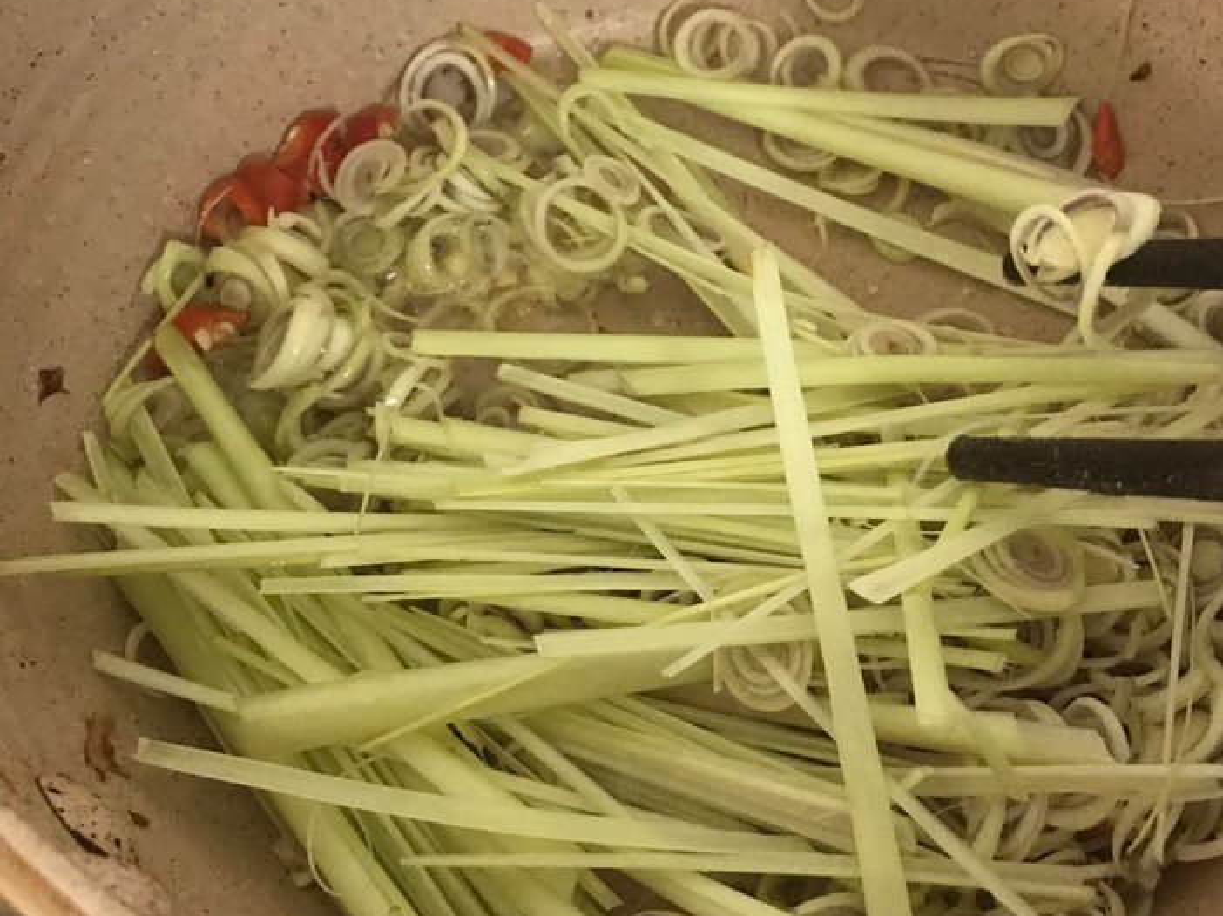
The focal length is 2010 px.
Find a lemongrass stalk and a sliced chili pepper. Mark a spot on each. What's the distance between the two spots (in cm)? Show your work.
Lemongrass stalk: pixel (835, 629), depth ≈ 26.2 cm
Sliced chili pepper: pixel (204, 330), depth ≈ 30.0 cm
Gap in the image plane ≈ 10.0 cm
Depth gap = 30.0 − 26.2 = 3.8 cm
Distance = √(gap in the image plane² + depth gap²) = √(10.0² + 3.8²) = 10.7 cm
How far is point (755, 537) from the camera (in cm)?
27.7
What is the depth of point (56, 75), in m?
0.281
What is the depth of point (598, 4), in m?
0.333
